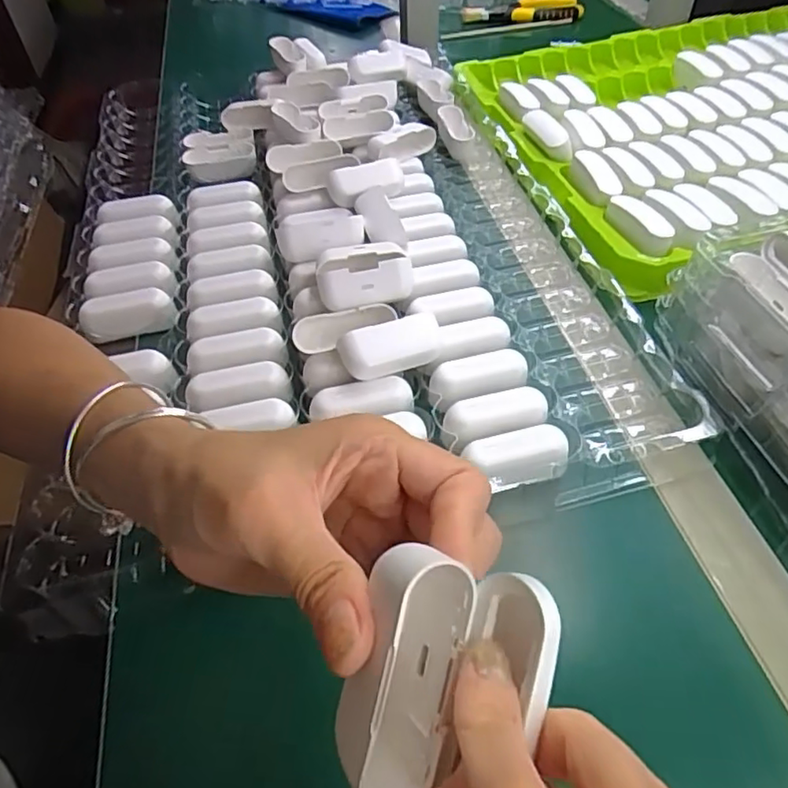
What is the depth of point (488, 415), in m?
0.345
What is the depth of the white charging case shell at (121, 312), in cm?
44.0
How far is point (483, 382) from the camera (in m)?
0.367
